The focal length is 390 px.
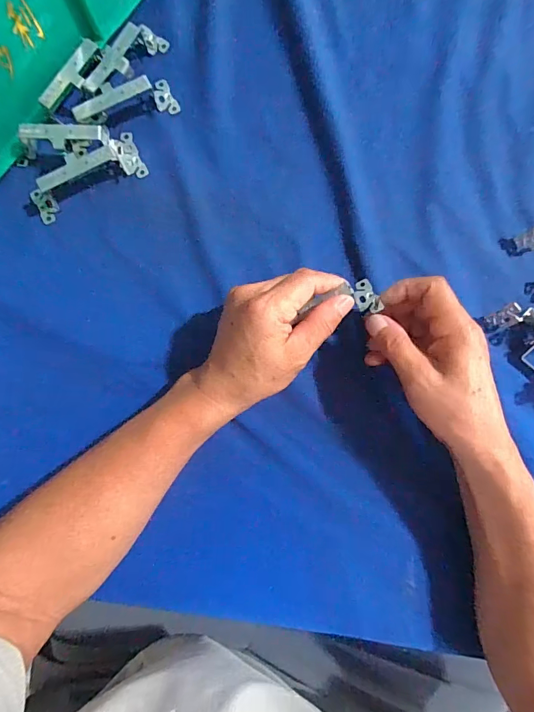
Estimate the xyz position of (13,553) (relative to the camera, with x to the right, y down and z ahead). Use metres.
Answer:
(-0.177, 0.138, 0.270)

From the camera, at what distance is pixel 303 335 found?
0.940 feet

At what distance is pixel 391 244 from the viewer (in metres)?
0.35

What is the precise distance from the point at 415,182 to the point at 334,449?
0.26 m

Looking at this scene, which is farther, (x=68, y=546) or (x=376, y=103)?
(x=376, y=103)

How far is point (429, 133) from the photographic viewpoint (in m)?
0.36

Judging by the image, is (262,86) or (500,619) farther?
(262,86)

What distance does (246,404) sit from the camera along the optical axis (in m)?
0.30

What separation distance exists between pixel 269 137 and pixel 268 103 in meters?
0.03

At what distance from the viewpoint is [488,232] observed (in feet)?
1.17

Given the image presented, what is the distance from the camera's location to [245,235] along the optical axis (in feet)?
1.17

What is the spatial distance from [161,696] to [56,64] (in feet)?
1.61

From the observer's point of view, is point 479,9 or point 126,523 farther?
point 479,9

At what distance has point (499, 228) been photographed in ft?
1.17

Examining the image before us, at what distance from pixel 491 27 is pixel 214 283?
14.01 inches

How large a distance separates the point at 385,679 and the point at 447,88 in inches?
23.83

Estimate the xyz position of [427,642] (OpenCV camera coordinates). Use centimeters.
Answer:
(13.9, 24.9, 33.6)

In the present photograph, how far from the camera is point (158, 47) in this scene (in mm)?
362

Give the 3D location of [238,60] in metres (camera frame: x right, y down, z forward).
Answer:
(-0.027, -0.275, 0.360)

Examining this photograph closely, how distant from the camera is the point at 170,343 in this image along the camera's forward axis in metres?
0.35

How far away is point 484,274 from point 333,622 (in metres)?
0.34
